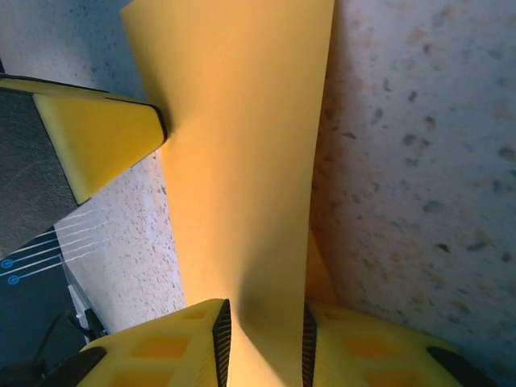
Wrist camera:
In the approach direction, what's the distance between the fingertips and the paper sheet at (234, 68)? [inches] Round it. 1 in
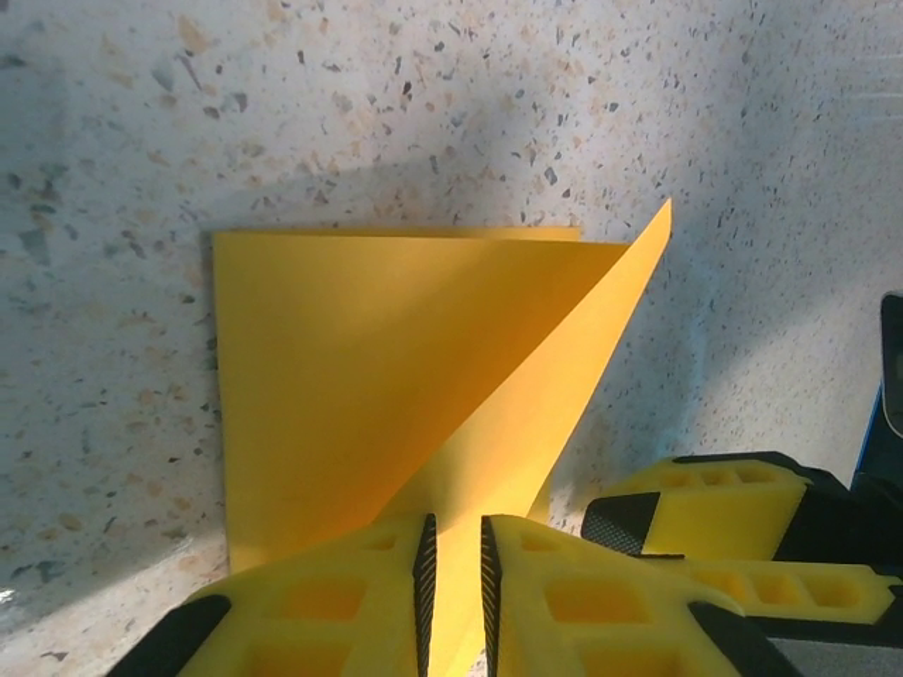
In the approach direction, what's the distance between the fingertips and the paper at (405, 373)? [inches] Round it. 1 in
